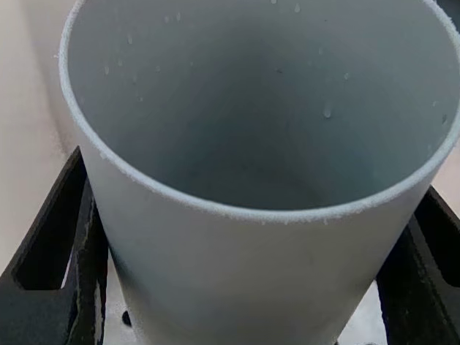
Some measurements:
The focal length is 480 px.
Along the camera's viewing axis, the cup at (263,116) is 14 cm out.
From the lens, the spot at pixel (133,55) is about 11 cm away.
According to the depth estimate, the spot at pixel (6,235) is 19 cm from the camera.
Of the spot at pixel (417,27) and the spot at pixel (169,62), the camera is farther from the spot at pixel (169,62).
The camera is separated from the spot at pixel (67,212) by 11 cm.
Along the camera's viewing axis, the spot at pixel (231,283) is 8 cm out.
